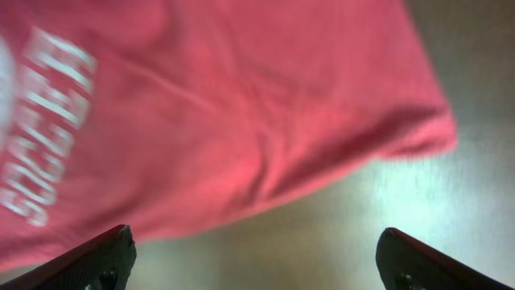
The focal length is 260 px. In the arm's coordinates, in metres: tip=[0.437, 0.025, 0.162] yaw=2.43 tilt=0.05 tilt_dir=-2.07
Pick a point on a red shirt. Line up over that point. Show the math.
Red shirt: pixel (194, 108)
Where the gripper would land: (257, 112)
Error right in the image ≈ -0.063 m
Error up in the image ≈ 0.004 m
Image right, in the arm's axes = (cos(yaw), sin(yaw)) = (cos(2.43), sin(2.43)) = (-0.757, 0.653)
Image up, in the arm's axes = (-sin(yaw), cos(yaw)) = (-0.653, -0.757)
Move = error right × image right + error up × image up = -0.063 × (-0.757, 0.653) + 0.004 × (-0.653, -0.757) = (0.045, -0.044) m
Goal = tip + move = (0.437, 0.025) + (0.045, -0.044) = (0.482, -0.019) m
Length of the move = √(0.045² + (-0.044)²) = 0.063 m
Already lined up (within 0.02 m)? 0.063 ≥ 0.02, so no
